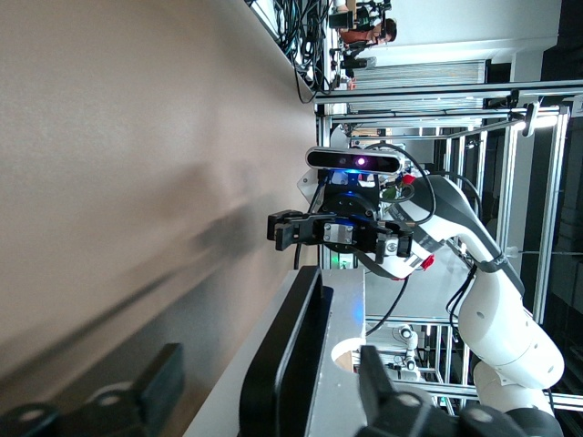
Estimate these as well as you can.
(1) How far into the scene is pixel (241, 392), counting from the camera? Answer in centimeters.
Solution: about 13.9 cm
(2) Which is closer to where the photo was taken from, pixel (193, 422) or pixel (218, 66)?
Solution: pixel (193, 422)
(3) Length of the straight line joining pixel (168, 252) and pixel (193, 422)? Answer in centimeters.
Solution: about 20.0 cm
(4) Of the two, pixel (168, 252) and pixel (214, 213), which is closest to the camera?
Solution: pixel (168, 252)
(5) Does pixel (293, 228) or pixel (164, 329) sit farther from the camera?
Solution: pixel (293, 228)
